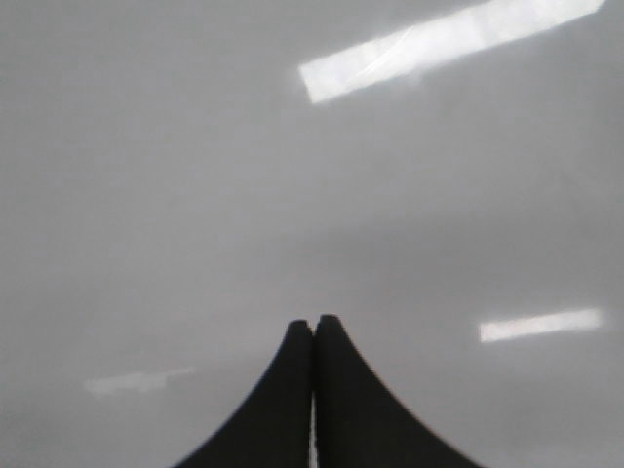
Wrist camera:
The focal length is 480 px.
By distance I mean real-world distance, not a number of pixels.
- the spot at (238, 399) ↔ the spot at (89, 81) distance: 208 millimetres
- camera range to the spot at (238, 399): 237 millimetres
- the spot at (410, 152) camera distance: 228 millimetres
